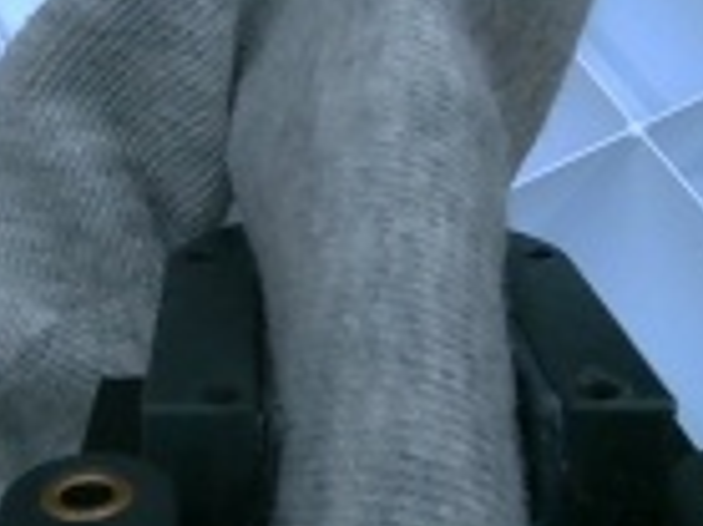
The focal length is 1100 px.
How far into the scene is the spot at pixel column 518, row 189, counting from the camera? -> About 23.8 cm.
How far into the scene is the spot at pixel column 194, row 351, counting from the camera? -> About 8.1 cm.
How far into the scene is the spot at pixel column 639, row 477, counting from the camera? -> About 7.6 cm.
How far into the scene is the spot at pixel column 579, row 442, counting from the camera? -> About 7.6 cm.
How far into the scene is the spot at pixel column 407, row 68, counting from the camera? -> About 8.8 cm.
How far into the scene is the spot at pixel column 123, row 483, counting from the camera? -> About 6.9 cm.
